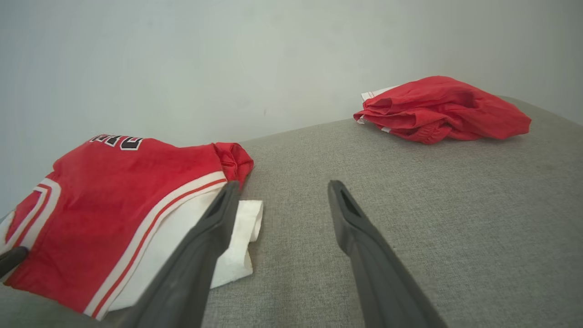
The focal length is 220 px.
The garment at pixel (113,200) and the spot at (200,228) sit about 16.6 centimeters from each other.
The garment at pixel (113,200) sits 19.1 centimeters from the camera.
From the spot at (477,37) to the spot at (497,59) it is 7.1 centimeters.
From the lens, the spot at (477,37) is about 43.5 centimeters away.
The spot at (360,252) lies at a distance from the spot at (313,113) of about 47.9 centimeters.
The camera sees the spot at (226,156) at a depth of 24.6 centimeters.
Seen from the camera, the spot at (200,228) lies at a depth of 7.9 centimeters.
Relative to the camera, the spot at (172,276) sits at a depth of 6.2 centimeters.
